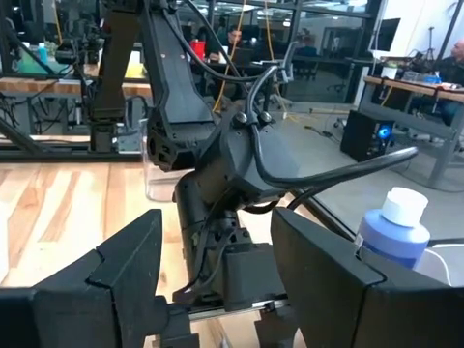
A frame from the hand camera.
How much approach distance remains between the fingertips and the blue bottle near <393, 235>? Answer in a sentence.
The approach depth from the fingertips to the blue bottle near <393, 235> is about 12.2 cm.
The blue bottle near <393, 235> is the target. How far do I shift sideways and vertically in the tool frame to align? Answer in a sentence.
To center the blue bottle near <393, 235> on the tool axis, the gripper moves 14.9 cm to the right and 7.8 cm down.
